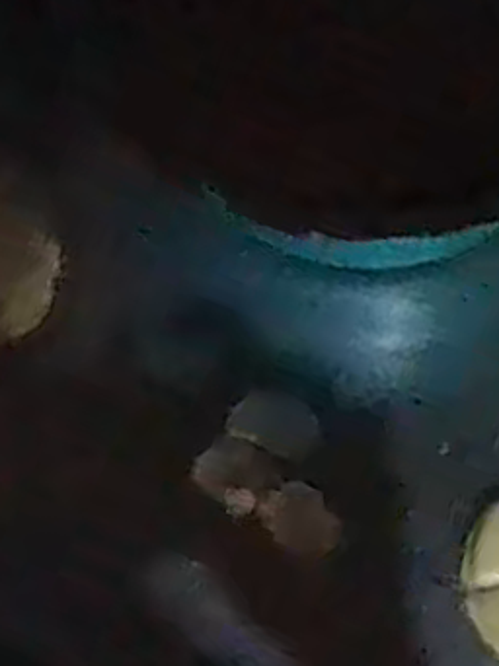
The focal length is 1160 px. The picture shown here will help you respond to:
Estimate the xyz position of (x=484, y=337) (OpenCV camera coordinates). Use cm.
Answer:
(11.9, 0.3, 58.6)

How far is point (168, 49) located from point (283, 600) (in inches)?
11.42

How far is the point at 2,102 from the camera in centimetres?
63.6

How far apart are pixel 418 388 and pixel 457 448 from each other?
36mm

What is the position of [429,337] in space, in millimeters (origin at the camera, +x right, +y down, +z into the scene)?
(91, 3, 586)

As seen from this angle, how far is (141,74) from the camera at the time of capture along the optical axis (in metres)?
0.619

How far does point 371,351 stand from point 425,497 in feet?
0.256

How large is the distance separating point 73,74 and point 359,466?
10.15 inches

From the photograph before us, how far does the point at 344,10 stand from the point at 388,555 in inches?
11.13

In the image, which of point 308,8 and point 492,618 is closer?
point 492,618

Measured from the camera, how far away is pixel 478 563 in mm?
549

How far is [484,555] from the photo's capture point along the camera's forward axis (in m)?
0.549

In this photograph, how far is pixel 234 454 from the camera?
22.63 inches

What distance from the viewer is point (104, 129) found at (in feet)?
2.047

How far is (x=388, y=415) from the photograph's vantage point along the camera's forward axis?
0.583m

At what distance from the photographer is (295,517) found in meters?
0.557

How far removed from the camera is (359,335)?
584 mm

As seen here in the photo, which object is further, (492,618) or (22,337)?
(22,337)

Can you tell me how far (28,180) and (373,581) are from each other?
0.278 meters

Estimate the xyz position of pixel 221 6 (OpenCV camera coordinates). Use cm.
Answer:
(-1.5, -17.1, 60.9)
